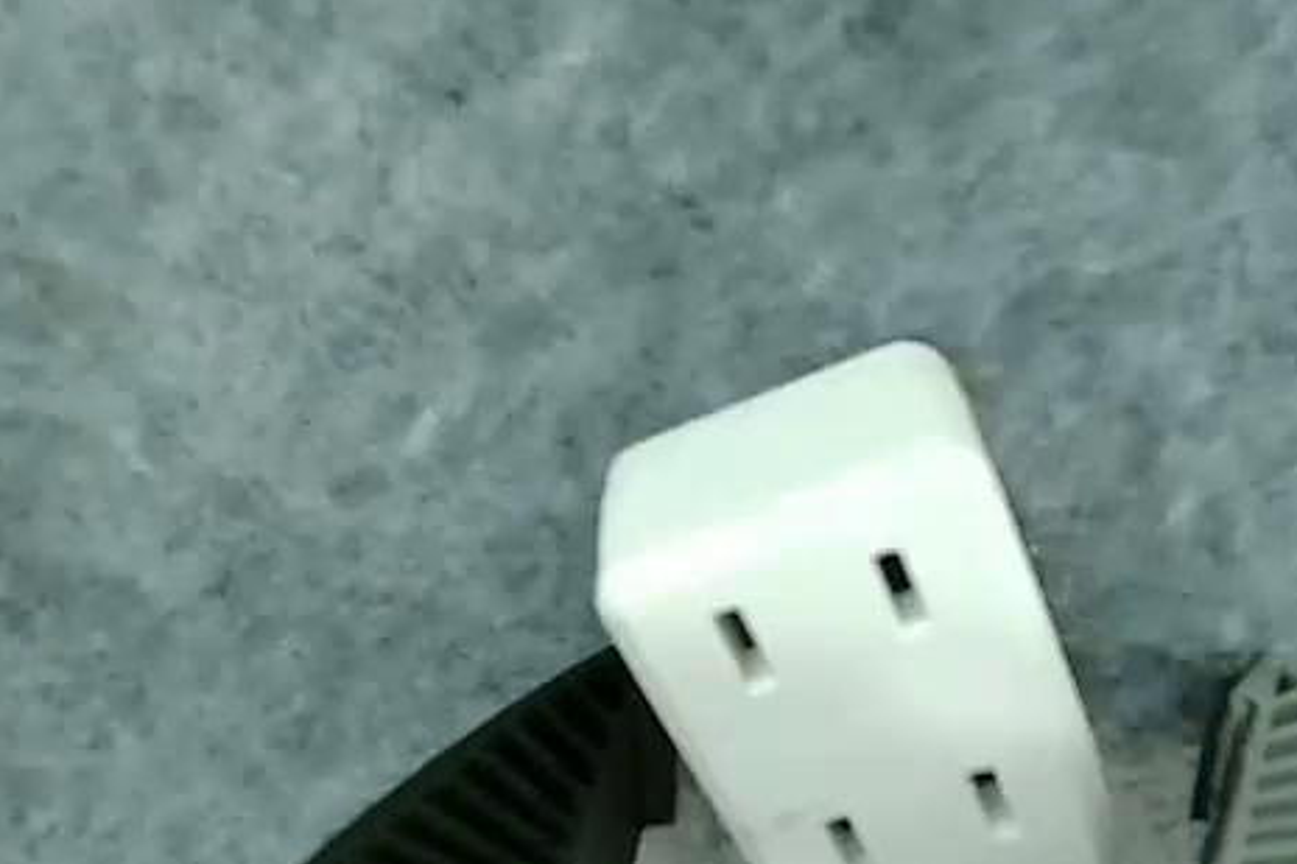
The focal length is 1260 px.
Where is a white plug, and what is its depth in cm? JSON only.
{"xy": [825, 608], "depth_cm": 9.2}
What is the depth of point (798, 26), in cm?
9.3
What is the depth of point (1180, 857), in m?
0.123
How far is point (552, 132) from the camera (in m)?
0.097
